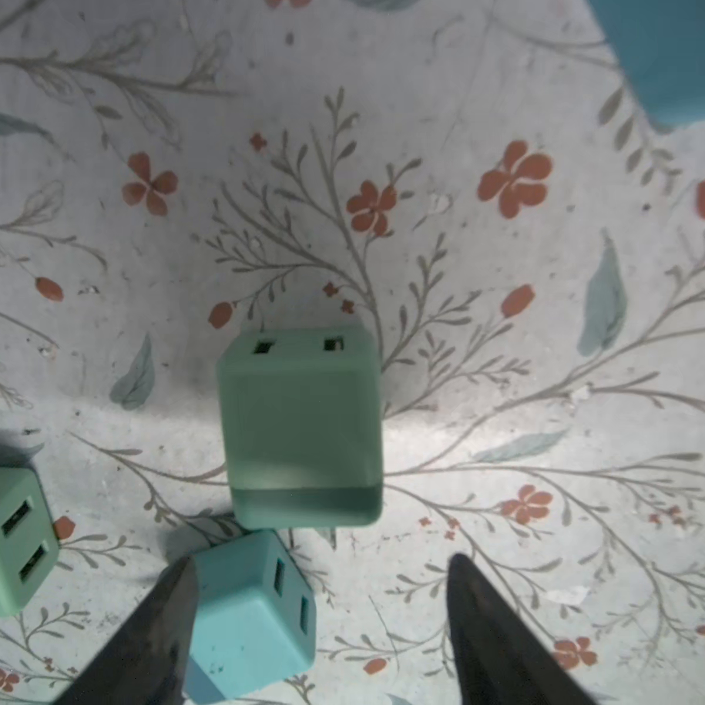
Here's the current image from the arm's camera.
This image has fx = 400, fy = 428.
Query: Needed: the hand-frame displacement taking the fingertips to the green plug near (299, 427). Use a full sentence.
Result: Along the gripper's own axes, the green plug near (299, 427) is offset from the fingertips by 0.2 inches left, 1.1 inches up and 0.7 inches forward.
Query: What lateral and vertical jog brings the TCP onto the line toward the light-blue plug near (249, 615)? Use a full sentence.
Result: Depth aside, aligning with the light-blue plug near (249, 615) needs a move of 0.8 inches left and 1.3 inches down.
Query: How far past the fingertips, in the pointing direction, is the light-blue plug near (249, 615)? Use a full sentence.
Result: The forward offset of the light-blue plug near (249, 615) from the gripper's fingertips along the approach axis is 0.5 inches.
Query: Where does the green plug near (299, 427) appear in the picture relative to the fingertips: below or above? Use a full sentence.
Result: In the picture, the green plug near (299, 427) is above the fingertips.
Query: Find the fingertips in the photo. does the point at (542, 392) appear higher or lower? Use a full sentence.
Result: In the photo, the point at (542, 392) appears higher than the fingertips.
